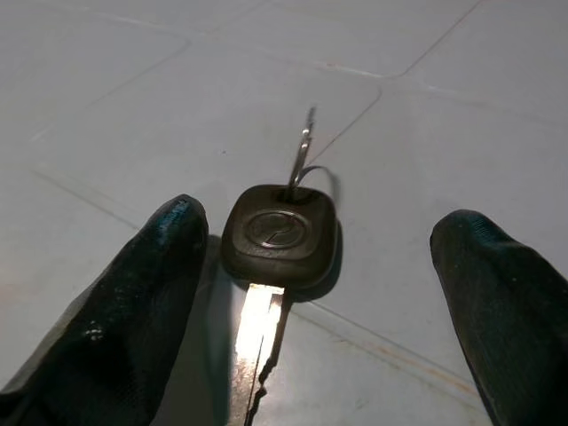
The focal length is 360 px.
How much distance separates the camera from the key near <276, 243>, in millimetres? Reply in plain English.

Seen from the camera, the key near <276, 243> lies at a depth of 96 mm.

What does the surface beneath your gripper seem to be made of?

It seems to be made of pale, smooth tiles.

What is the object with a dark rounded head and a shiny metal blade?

A key.

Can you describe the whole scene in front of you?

A single key with a dark head and a metal ring lies on a pale, smooth surface marked with thin lines. My two dark gripper fingers are on either side of it, and nothing else is lying nearby.

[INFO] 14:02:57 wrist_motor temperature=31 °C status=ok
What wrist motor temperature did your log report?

31 °C.

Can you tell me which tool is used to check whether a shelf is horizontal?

A spirit level.

Given 90 mm, is the spot at <406, 40> nearer the camera than that? (Y/N)

N

Let me know whether the spot at <382, 295> is farther from the camera than 60 mm. (Y/N)

Y

